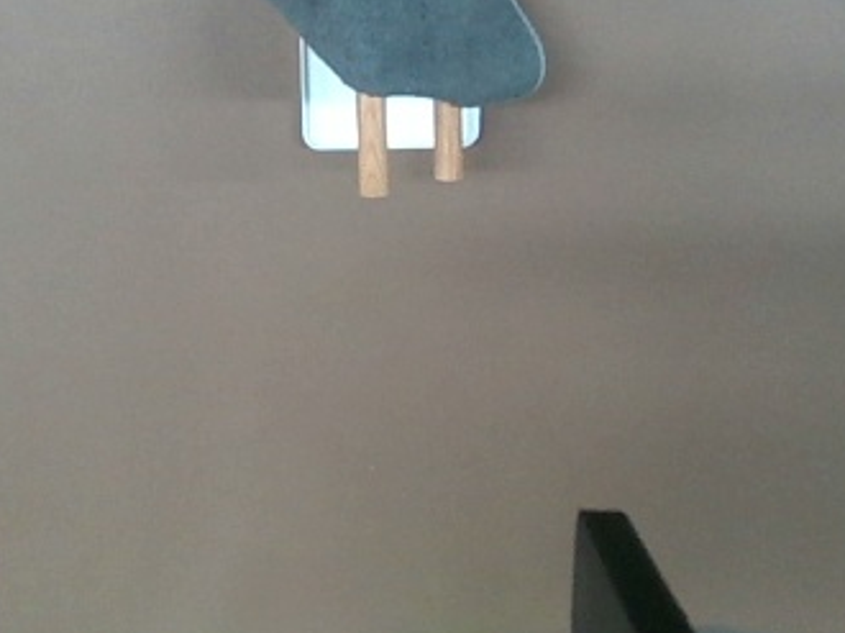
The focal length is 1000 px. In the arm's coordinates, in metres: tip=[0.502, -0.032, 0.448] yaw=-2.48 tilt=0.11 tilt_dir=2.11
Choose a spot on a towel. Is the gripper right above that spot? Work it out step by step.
Towel: at (398, 1)
Where the gripper would land: (341, 151)
Gap right in the picture ≈ 0.030 m
Gap up in the picture ≈ 0.089 m
Picture right, in the arm's axes = (cos(yaw), sin(yaw)) = (cos(-2.48), sin(-2.48)) = (-0.789, -0.614)
Picture up, in the arm's axes = (-sin(yaw), cos(yaw)) = (0.614, -0.789)
Move = gap right · picture right + gap up · picture up = 0.030 · (-0.789, -0.614) + 0.089 · (0.614, -0.789) = (0.031, -0.089) m
Goal = tip + move = (0.502, -0.032) + (0.031, -0.089) = (0.533, -0.121) m
Length of the move = √(0.031² + (-0.089)²) = 0.094 m
Lined up (within 0.02 m)? 0.094 ≥ 0.02, so no
